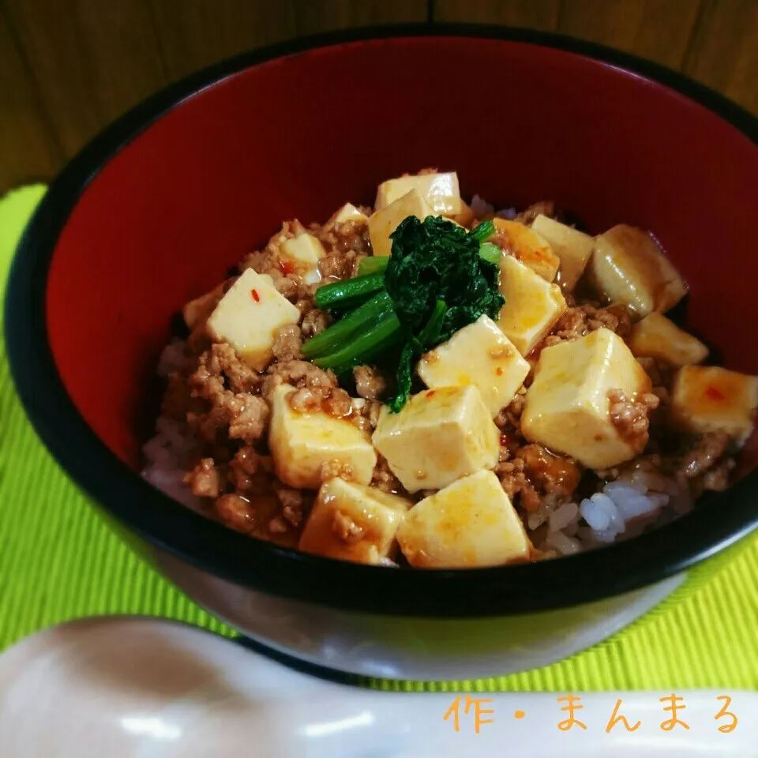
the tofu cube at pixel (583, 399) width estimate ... 2.1 centimeters
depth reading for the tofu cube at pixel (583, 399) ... 20.4 centimeters
